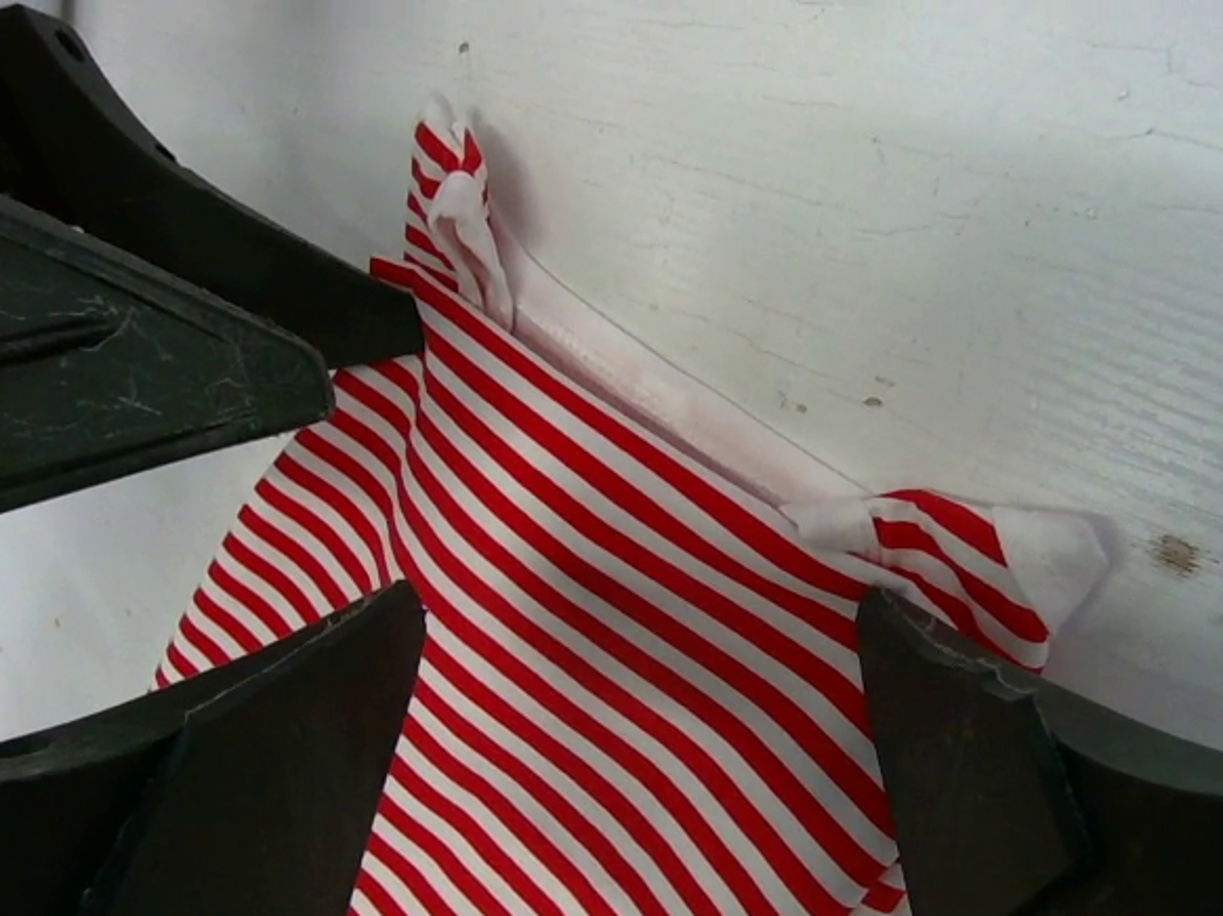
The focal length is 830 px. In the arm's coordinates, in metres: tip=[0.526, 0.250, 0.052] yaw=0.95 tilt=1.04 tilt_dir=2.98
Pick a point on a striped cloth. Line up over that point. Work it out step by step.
Striped cloth: at (633, 814)
Spot straight below the gripper: (725, 595)
Gap right in the picture ≈ -0.027 m
Gap up in the picture ≈ -0.053 m
Picture right, in the arm's axes = (cos(yaw), sin(yaw)) = (cos(0.95), sin(0.95)) = (0.582, 0.813)
Picture up, in the arm's axes = (-sin(yaw), cos(yaw)) = (-0.813, 0.582)
Move = gap right × picture right + gap up × picture up = -0.027 × (0.582, 0.813) + (-0.053) × (-0.813, 0.582) = (0.027, -0.053) m
Goal = tip + move = (0.526, 0.250) + (0.027, -0.053) = (0.553, 0.197) m
Distance to move = √(0.027² + (-0.053)²) = 0.059 m
Lined up before moving (within 0.02 m)? 0.059 ≥ 0.02, so no
